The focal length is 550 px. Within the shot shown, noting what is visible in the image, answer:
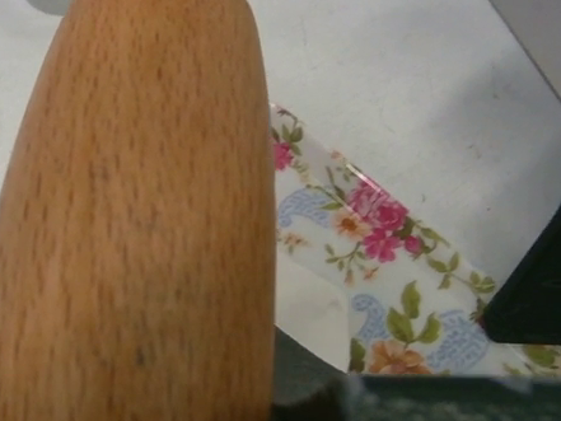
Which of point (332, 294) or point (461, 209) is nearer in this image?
point (332, 294)

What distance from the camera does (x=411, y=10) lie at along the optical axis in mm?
320

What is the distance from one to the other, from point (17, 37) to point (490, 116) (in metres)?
0.26

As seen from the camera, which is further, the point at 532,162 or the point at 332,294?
the point at 532,162

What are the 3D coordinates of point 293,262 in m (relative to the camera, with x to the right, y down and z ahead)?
(0.005, 0.023, 0.251)

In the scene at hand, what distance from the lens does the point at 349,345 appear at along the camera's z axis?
238 millimetres

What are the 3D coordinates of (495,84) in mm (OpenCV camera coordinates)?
(107, -64, 305)

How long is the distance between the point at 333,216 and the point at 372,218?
0.02 m

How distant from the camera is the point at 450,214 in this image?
27.3 cm

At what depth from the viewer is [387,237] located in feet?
0.86

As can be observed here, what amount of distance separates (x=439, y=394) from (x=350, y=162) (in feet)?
0.81

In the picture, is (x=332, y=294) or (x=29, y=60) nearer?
(x=332, y=294)

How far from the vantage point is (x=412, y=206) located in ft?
0.89

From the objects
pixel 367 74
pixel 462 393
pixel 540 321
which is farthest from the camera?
pixel 367 74

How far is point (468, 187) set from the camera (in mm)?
279

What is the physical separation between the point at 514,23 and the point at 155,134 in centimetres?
30.6

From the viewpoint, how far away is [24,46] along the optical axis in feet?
0.95

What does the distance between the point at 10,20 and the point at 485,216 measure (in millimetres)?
272

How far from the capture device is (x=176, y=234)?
59 mm

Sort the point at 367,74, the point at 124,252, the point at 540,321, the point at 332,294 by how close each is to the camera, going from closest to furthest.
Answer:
the point at 124,252
the point at 540,321
the point at 332,294
the point at 367,74

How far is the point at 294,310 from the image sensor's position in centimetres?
24.1

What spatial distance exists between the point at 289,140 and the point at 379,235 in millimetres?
60

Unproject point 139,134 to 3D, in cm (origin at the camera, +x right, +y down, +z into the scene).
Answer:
(-1.7, -0.9, 6.3)
